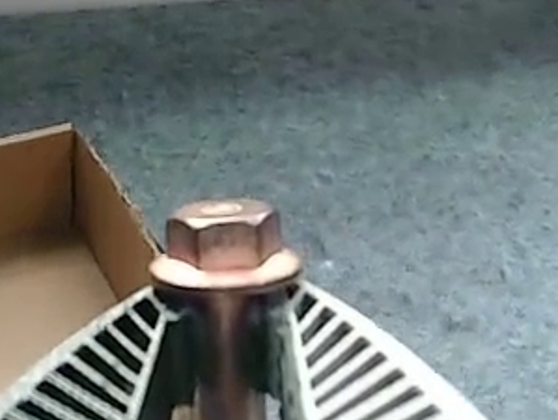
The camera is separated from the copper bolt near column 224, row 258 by 0.12 m.
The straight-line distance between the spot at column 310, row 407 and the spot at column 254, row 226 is 0.03 m.
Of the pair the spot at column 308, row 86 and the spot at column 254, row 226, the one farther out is the spot at column 308, row 86.
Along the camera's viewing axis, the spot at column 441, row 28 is 0.55 m out.
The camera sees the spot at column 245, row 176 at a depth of 0.40 m.
